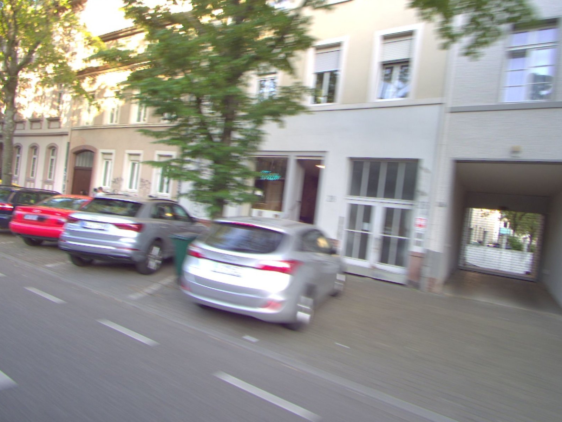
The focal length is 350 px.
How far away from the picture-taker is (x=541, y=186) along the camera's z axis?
1158cm

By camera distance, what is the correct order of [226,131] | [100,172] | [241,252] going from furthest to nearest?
[100,172] > [226,131] > [241,252]

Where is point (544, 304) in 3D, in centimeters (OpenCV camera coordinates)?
(710, 240, 914)

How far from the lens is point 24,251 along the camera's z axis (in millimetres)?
8440

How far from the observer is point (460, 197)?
520 inches

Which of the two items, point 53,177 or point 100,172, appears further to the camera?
point 53,177

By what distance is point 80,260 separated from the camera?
738 cm

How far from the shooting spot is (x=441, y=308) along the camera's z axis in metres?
7.28

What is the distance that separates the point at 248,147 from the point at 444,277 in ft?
27.2

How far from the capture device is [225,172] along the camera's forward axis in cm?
653

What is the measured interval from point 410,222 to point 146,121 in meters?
12.4

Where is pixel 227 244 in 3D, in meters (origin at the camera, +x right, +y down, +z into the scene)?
(-0.74, 0.45, 4.79)

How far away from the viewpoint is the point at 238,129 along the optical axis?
7.52 metres

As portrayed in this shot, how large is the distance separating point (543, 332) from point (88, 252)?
862 centimetres

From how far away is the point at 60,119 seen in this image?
19994 mm

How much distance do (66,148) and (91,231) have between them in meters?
15.6

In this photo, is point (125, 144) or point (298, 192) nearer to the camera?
point (298, 192)

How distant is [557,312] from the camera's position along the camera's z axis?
317 inches

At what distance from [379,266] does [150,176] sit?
10768 millimetres

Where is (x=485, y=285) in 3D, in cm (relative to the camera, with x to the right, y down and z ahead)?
(666, 232, 1112)

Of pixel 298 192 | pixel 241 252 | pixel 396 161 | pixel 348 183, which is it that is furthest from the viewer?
pixel 298 192

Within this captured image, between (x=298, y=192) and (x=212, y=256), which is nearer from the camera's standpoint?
(x=212, y=256)

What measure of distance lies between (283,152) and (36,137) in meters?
18.0
